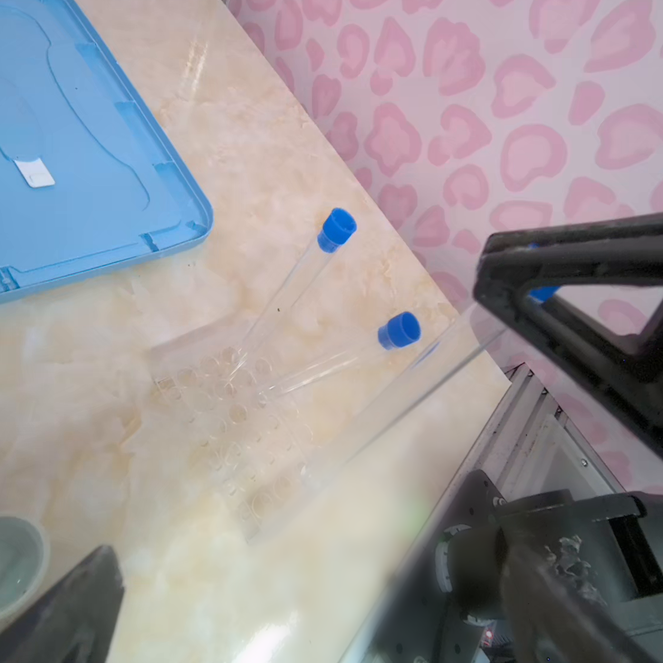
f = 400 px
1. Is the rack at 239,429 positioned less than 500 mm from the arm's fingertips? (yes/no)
Yes
